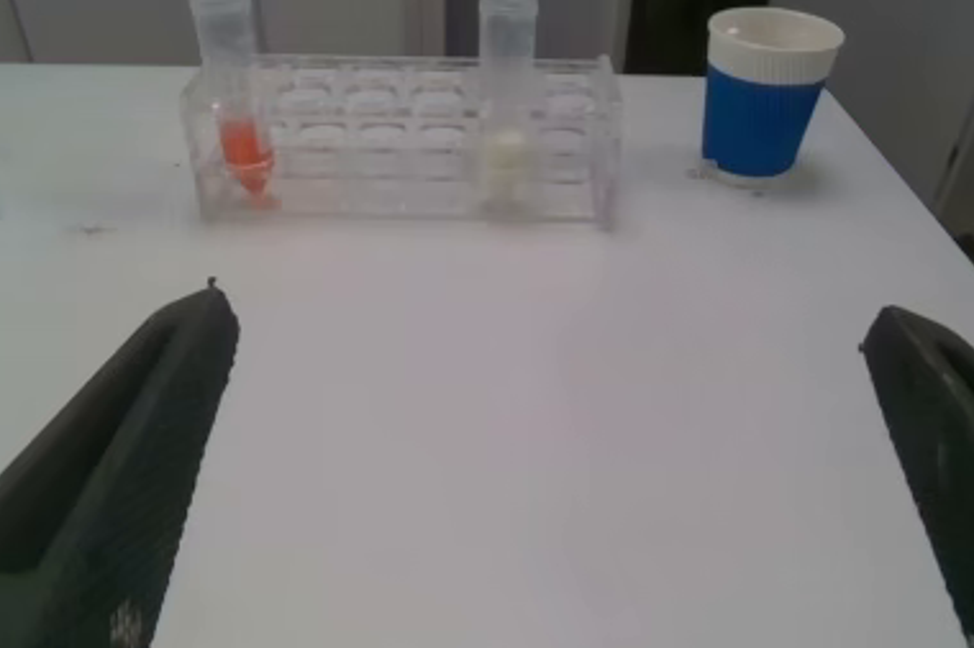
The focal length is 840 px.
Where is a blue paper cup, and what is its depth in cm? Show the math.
Position in the image: (775, 44)
Opposite edges: (768, 176), (776, 8)
Size in the image = √((776 - 768)² + (176 - 8)²) = 168 px
Physical size ≈ 10.4 cm
Distance = focal length × physical size / size in the image = 840 × 10.4 / 168 = 52.0 cm
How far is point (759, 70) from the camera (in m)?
0.472
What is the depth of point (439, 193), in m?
0.482
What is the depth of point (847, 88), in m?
1.523
